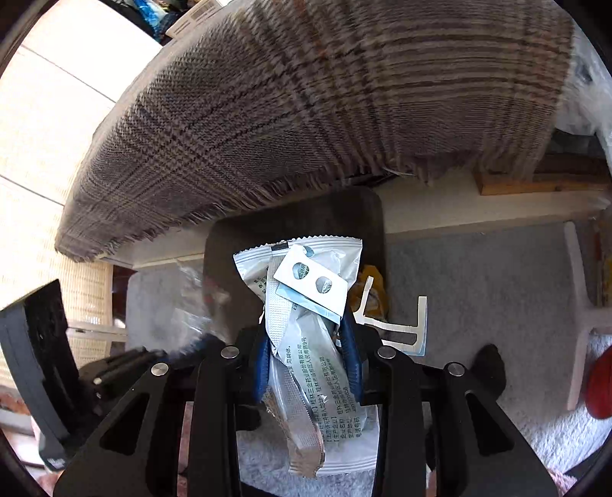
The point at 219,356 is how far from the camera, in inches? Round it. About 3in.
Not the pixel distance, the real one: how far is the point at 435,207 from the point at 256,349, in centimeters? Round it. About 35cm.
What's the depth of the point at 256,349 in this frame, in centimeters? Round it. About 8cm.
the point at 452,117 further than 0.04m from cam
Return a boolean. True
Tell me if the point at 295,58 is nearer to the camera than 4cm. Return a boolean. False
